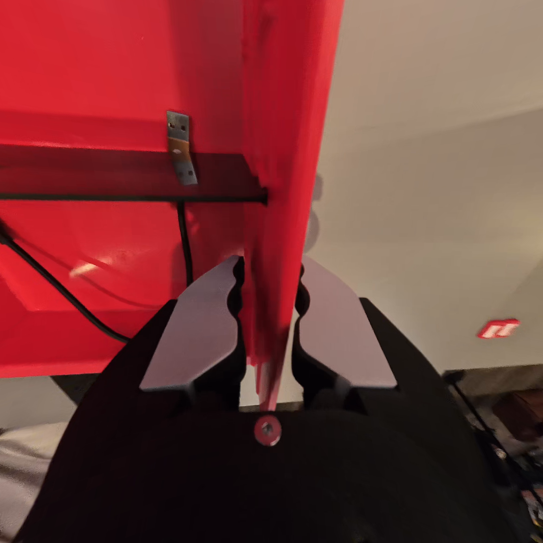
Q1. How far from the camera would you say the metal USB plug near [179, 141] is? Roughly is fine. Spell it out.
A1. twelve centimetres

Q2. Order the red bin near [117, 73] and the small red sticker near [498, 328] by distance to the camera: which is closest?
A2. the red bin

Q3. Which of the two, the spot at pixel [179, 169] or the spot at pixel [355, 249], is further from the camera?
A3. the spot at pixel [355, 249]

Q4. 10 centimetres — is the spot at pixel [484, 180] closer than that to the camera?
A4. no

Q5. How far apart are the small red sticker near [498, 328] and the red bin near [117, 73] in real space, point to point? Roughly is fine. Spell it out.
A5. forty-nine centimetres

